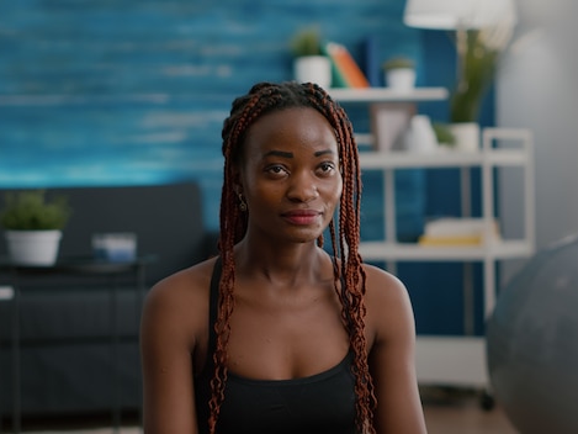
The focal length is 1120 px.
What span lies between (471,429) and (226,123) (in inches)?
106

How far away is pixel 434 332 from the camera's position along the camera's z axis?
201 inches

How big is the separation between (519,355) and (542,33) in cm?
213

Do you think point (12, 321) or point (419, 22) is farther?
point (419, 22)

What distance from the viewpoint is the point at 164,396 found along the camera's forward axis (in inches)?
43.2

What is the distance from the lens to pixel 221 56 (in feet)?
16.5

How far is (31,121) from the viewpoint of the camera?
4.95m

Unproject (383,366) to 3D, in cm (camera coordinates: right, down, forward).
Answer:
(10, 15, 114)

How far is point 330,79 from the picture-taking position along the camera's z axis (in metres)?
4.72

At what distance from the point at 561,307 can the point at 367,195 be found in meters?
2.51

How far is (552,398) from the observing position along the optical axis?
101 inches

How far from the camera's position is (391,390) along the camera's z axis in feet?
3.73

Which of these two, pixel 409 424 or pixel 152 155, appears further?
pixel 152 155

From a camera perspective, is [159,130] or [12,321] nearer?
[12,321]

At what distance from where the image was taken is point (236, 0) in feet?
16.5

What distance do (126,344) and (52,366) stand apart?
0.27 meters

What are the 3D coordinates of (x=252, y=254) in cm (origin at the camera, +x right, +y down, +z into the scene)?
(-4, 4, 113)

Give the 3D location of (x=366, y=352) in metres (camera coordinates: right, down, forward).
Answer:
(0.08, 0.14, 1.12)

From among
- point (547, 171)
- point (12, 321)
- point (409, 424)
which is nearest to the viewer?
point (409, 424)

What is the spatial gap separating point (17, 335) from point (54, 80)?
1.54 metres

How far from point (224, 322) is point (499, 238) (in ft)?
12.1

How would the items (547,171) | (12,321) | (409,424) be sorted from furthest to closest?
(547,171)
(12,321)
(409,424)

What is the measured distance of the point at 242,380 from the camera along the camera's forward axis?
108cm
